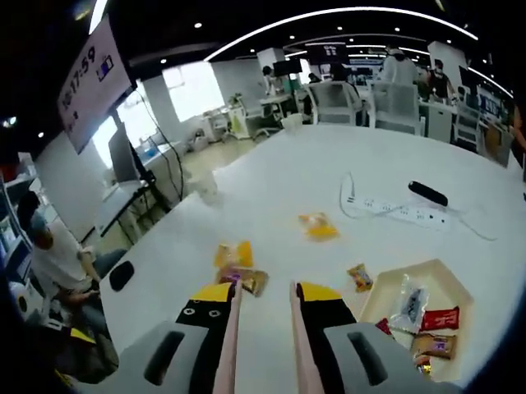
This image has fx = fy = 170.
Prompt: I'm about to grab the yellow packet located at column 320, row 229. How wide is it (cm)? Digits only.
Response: 4.6

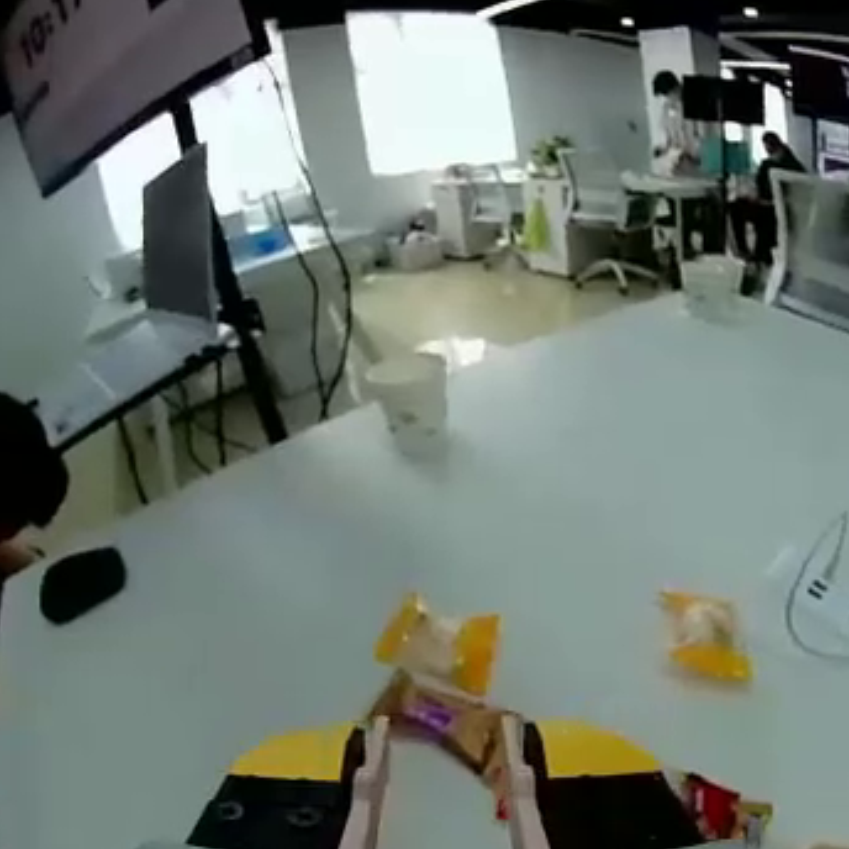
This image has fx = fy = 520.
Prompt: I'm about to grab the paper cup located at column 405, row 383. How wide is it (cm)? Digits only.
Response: 6.0

